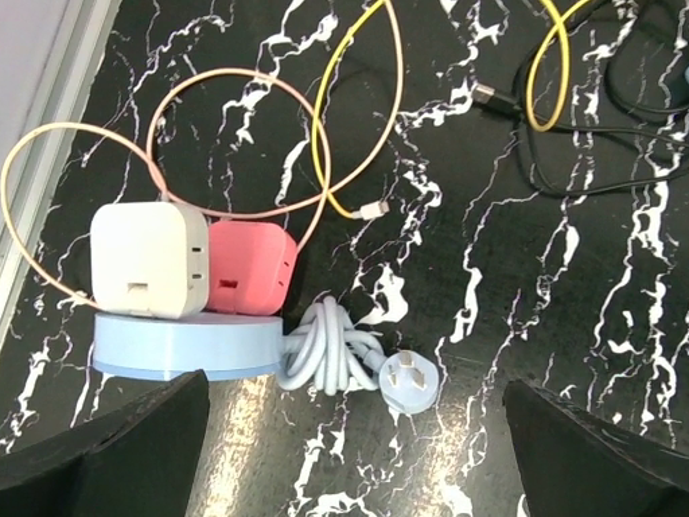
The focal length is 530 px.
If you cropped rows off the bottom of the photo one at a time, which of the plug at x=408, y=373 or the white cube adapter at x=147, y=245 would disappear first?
the plug
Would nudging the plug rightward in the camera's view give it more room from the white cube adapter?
yes
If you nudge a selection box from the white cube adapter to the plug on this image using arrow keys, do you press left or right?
right
